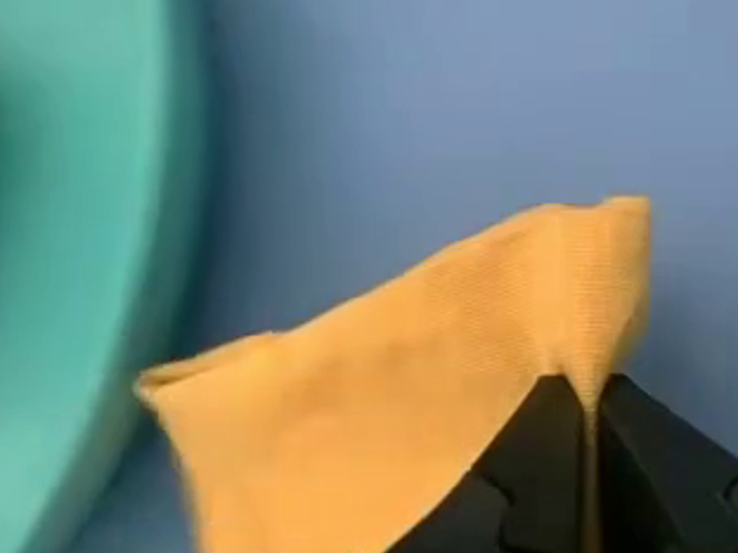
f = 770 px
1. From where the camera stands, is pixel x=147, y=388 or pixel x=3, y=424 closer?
pixel x=147, y=388
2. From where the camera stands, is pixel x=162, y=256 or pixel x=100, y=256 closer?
pixel x=162, y=256
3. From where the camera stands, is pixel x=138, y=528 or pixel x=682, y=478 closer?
pixel x=682, y=478
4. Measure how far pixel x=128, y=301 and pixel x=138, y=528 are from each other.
6.7 centimeters
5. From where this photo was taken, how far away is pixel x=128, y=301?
16.5 centimeters
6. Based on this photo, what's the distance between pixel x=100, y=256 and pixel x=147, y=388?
5.2 centimeters
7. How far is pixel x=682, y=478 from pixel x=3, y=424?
18.7 centimeters
